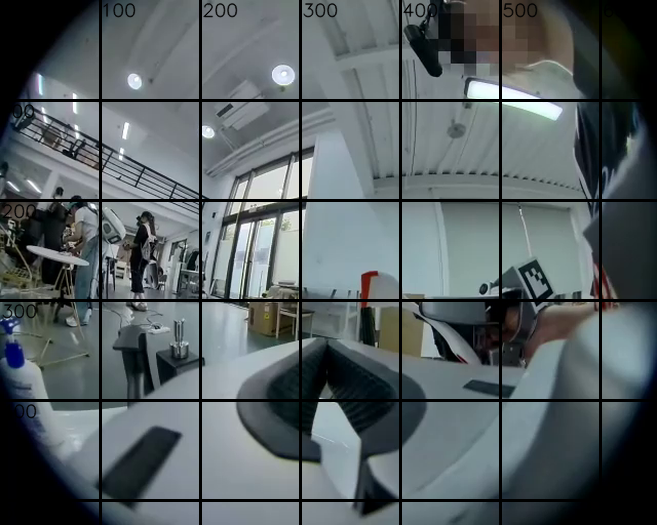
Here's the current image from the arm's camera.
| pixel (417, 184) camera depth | 7.0 feet |
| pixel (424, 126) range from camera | 4.3 feet |
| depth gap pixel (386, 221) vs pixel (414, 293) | 1.1 feet |
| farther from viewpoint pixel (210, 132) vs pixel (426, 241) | pixel (210, 132) |
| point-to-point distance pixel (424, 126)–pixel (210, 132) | 17.6 feet |
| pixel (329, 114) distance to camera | 9.6 feet |
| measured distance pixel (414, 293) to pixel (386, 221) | 3.8 feet |
